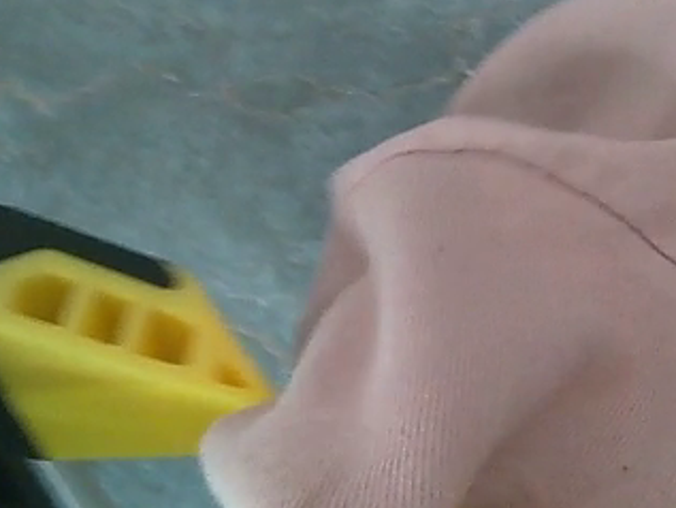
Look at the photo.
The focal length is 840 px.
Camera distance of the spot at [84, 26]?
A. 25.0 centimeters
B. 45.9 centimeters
B
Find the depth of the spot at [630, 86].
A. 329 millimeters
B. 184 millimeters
B
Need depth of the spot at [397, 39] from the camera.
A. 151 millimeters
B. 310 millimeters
B
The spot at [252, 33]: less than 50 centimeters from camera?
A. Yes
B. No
A
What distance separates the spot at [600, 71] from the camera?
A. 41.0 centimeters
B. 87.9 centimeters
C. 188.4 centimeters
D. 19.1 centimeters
D
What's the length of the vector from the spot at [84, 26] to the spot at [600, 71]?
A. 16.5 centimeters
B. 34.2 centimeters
B
